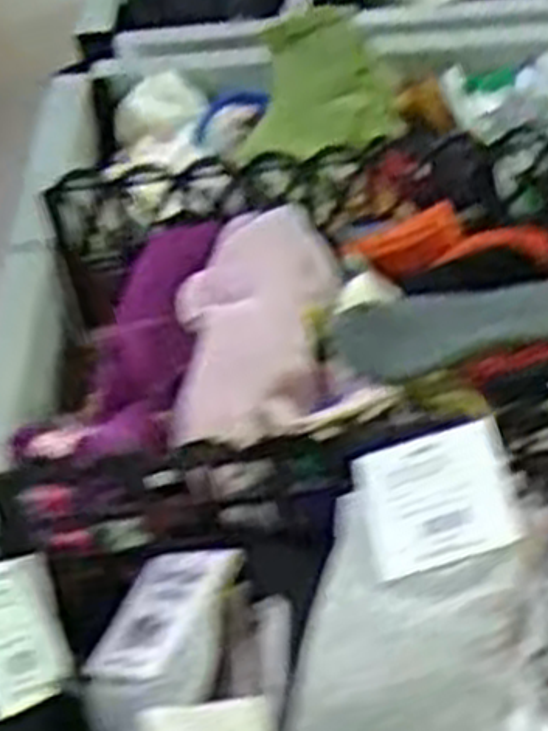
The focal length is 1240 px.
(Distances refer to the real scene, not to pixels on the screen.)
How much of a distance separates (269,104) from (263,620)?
0.487 metres

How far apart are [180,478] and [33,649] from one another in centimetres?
11.2

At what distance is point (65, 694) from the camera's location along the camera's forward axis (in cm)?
62.3

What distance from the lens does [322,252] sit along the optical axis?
0.814 meters

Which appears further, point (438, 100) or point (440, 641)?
point (438, 100)

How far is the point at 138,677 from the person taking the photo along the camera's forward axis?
1.893 ft

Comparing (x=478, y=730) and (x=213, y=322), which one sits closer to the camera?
(x=478, y=730)

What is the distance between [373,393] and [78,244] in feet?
1.021

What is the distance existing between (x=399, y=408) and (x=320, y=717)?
0.615 ft

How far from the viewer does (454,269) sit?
2.462 feet

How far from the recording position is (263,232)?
0.803 m

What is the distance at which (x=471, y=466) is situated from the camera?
570 mm

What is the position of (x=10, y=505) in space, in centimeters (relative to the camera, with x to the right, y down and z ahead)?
(-13.1, 7.0, 62.6)

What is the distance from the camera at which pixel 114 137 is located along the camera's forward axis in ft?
3.578

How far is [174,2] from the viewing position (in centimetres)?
121.7

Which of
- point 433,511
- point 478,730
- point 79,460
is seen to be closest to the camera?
point 478,730

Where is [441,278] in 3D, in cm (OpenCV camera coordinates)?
(10.0, -5.2, 74.1)

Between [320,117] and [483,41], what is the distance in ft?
0.874

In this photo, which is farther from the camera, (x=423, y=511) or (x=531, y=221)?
(x=531, y=221)

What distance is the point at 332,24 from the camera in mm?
1053

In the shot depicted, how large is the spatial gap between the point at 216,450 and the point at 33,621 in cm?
12.8

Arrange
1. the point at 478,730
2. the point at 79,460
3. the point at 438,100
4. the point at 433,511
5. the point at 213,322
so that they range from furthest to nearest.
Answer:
the point at 438,100, the point at 213,322, the point at 79,460, the point at 433,511, the point at 478,730

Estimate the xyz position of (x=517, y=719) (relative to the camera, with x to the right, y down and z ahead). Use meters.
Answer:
(0.101, 0.147, 0.497)
